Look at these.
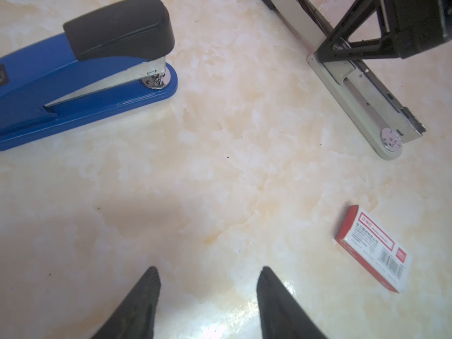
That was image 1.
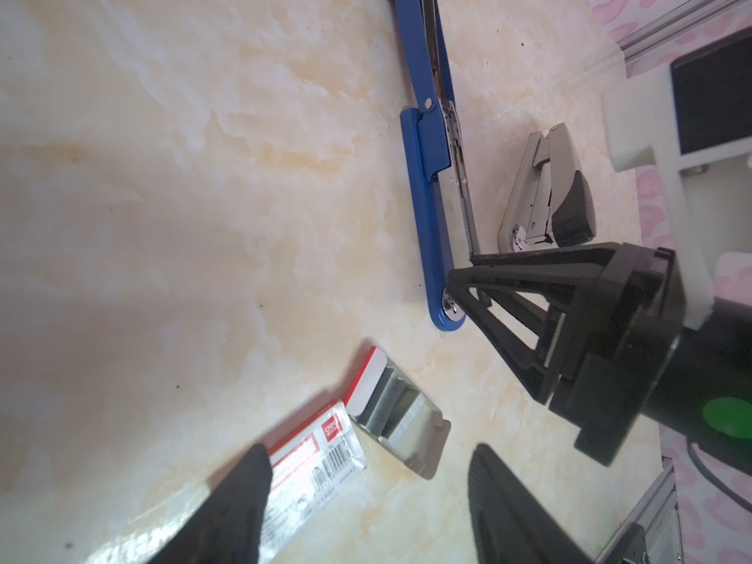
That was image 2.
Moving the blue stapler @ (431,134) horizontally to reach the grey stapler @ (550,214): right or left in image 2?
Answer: Right.
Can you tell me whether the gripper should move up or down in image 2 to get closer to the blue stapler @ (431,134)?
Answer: Up.
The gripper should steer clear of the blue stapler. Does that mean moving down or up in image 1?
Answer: Down.
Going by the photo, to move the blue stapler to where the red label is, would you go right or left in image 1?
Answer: Right.
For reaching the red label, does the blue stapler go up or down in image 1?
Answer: Down.
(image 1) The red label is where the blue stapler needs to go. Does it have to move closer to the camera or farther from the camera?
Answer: Farther.
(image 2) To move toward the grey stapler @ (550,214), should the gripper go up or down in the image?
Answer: Up.
